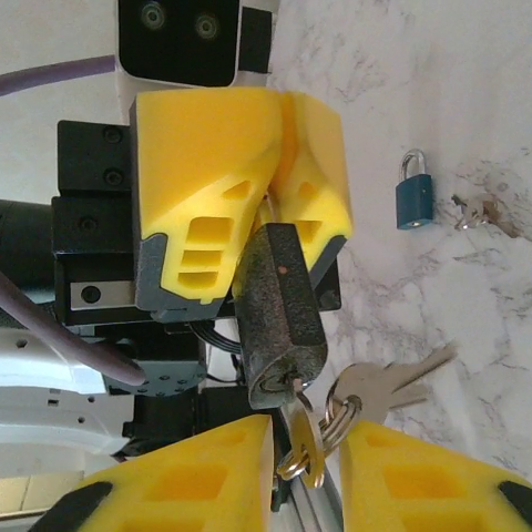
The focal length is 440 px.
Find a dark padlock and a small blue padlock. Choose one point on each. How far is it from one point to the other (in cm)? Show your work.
Dark padlock: at (283, 311), depth ≈ 7.7 cm
Small blue padlock: at (413, 202), depth ≈ 22.9 cm
Offset in the image plane ≈ 7.5 cm
Depth offset = 22.9 − 7.7 = 15.2 cm
Total distance = √(offset in the image plane² + depth offset²) = √(7.5² + 15.2²) = 16.9 cm
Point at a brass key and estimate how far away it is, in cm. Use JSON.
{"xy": [306, 426], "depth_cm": 8.0}
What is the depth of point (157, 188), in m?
0.093
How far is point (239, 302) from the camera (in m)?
0.097
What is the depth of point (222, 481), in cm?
6.7
